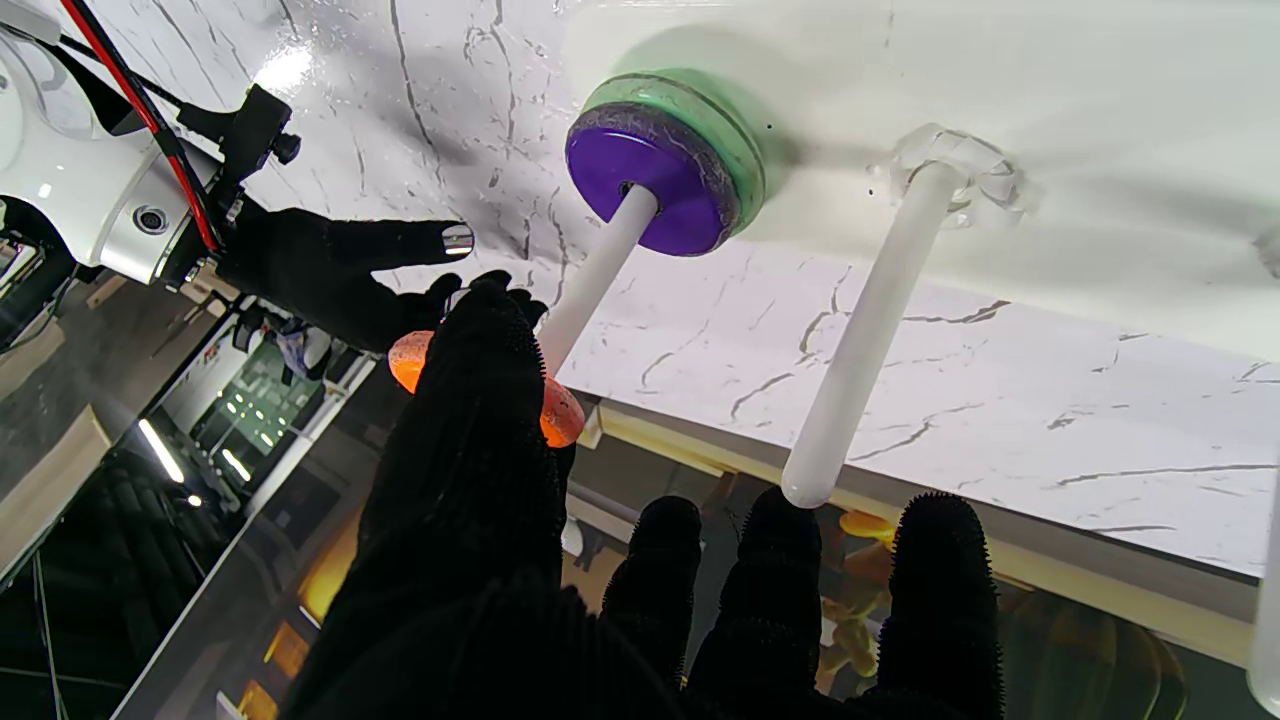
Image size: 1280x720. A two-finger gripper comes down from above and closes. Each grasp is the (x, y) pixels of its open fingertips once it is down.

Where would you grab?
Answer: [[830, 150], [1028, 263]]

